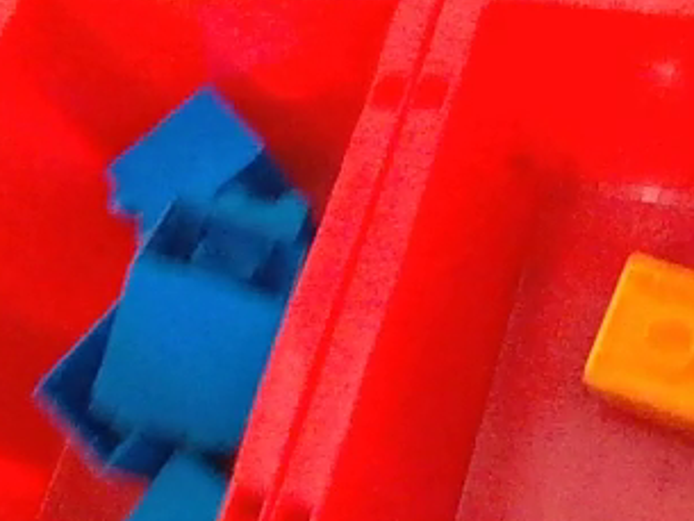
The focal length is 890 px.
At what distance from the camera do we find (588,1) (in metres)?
0.180

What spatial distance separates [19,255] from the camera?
0.250 meters

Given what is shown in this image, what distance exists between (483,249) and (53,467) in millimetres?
146

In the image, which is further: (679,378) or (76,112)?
(76,112)

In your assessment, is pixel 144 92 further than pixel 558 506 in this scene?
Yes

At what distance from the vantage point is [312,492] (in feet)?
0.514

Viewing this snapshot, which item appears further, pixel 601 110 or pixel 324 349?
pixel 601 110

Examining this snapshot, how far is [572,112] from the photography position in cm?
21.1

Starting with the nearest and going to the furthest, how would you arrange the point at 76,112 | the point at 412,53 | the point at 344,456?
the point at 344,456
the point at 412,53
the point at 76,112

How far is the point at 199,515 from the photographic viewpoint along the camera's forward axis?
213mm

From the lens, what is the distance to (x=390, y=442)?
176mm

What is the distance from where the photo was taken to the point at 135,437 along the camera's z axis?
0.706ft

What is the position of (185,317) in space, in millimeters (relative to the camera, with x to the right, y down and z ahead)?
(-32, 12, 183)

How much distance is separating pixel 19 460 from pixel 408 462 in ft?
0.416

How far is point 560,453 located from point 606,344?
0.034 metres

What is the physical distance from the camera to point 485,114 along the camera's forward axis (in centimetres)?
19.7

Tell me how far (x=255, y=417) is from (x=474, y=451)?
0.079m

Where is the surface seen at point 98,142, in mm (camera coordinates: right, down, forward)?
(-69, -33, 268)

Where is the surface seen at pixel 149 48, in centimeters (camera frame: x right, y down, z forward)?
(-5.2, -5.6, 25.4)

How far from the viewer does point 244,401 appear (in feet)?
0.623

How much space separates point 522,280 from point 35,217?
131 millimetres

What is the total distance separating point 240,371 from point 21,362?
0.095 metres

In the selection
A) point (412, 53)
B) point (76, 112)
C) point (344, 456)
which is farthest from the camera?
point (76, 112)
